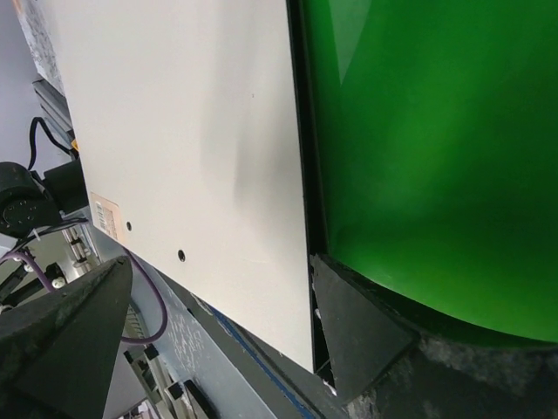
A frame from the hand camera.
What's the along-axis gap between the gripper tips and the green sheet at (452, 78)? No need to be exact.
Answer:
11 mm
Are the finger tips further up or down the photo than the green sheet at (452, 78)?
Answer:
down
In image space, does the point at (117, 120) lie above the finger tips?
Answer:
yes
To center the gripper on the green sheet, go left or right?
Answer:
right
